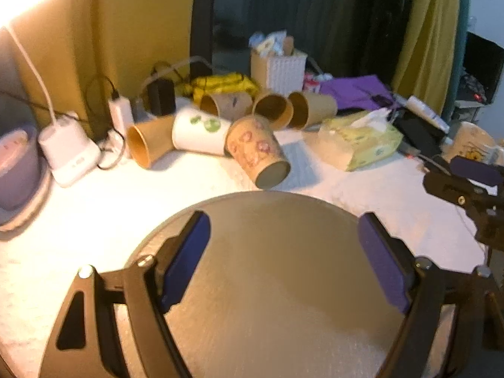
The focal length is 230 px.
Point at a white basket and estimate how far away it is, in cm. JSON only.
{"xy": [280, 75], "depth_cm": 45.2}
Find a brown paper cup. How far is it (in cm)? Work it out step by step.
Pixel: (251, 142)
Opposite edges: (239, 119), (274, 186)
Span in the image = sqrt((274 - 239)^2 + (186 - 119)^2) = 76 px
Actual span: about 10.2 cm
Depth = focal length * actual span / span in the image = 230 * 10.2 / 76 = 30.9 cm
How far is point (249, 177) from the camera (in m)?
0.291
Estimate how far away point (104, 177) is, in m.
0.277
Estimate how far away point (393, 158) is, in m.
0.383
